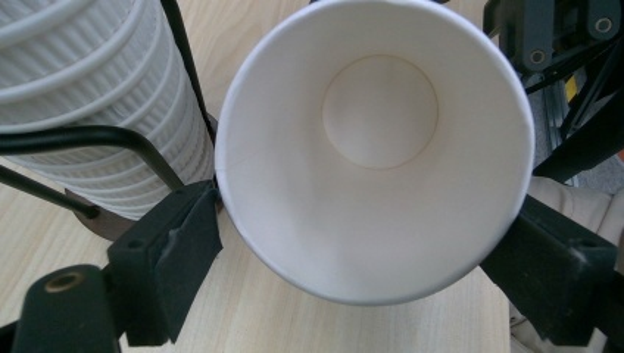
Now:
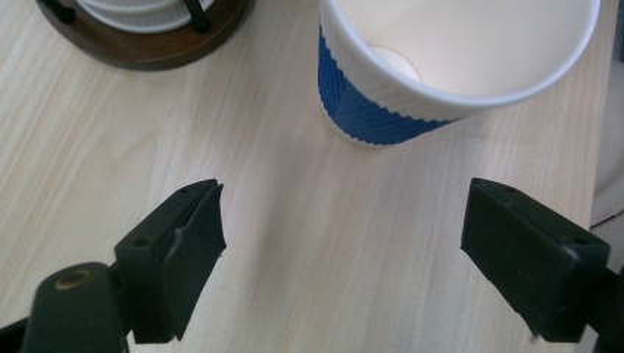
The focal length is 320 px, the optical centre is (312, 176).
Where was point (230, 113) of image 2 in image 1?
[220, 276]
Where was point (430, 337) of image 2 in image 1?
out of view
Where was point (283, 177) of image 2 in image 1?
[264, 327]
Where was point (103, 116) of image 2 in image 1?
hidden
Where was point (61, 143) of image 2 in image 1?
hidden
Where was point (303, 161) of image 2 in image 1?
[280, 311]
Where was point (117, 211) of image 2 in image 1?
out of view
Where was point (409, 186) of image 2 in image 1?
[366, 324]
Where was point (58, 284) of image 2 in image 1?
on the gripper
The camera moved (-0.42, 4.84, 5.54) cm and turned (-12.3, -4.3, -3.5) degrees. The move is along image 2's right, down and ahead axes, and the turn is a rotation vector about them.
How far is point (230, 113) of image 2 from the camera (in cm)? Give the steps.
Same point in image 1: (220, 276)
Lens distortion: small
With the camera's turn undone = (220, 276) rotated by (12.3, 4.3, 3.5) degrees = (245, 199)
Parallax in y = 199 - 113 = 86 px
Pixels from centre = 199 - 176 = 23 px
Depth = (focal length * move down - pixels from centre * move ahead) / parallax = (320 * 4.84 - 23 * 5.54) / 86 = (1548.8 - 127.42) / 86 = 1421.38 / 86 = 16.5 cm
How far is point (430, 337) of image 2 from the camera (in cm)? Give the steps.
Same point in image 1: out of view, so can't triangulate
Depth: about 15.7 cm
